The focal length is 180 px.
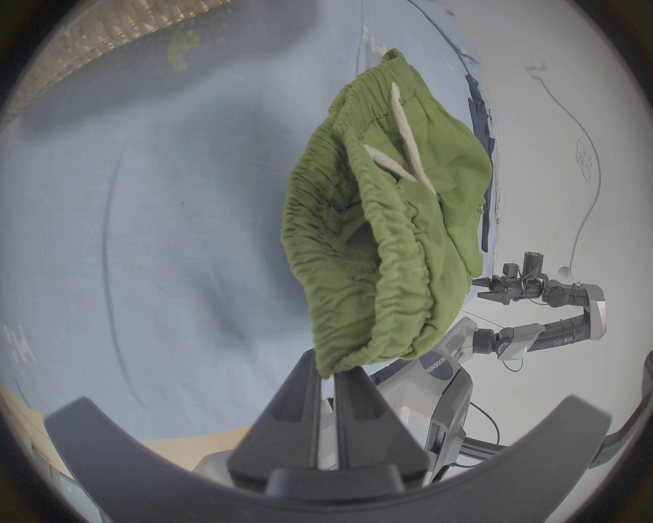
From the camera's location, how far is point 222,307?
0.088m

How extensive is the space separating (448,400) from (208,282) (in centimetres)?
36.0

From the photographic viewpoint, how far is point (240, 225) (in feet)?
0.293

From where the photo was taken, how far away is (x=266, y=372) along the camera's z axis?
0.109m

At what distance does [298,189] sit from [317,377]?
3.55 inches

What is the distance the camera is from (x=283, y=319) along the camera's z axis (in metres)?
0.112

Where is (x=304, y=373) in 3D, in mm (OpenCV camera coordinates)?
(-10, 49, 69)

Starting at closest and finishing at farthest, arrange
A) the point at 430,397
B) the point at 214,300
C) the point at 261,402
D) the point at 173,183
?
the point at 173,183
the point at 214,300
the point at 261,402
the point at 430,397

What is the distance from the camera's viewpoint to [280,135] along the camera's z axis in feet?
0.298

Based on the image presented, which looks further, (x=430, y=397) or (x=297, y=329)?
(x=430, y=397)

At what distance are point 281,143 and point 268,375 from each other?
0.155 meters

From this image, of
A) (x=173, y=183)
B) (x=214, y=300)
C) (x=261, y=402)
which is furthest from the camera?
(x=261, y=402)

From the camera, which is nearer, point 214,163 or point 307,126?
point 214,163

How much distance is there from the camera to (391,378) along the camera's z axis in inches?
9.67

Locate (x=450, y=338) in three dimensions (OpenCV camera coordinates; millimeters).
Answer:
(325, 202, 380)

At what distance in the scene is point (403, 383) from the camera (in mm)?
236

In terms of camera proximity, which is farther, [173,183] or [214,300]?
[214,300]

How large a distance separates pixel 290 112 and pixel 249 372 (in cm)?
17.4

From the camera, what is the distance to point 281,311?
110 mm

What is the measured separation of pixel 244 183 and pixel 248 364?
0.367 ft

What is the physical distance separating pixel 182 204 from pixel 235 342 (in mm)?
83

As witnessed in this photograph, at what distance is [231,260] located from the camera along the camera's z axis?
89 mm

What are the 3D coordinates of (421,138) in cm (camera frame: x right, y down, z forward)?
(7.7, -10.0, 11.4)
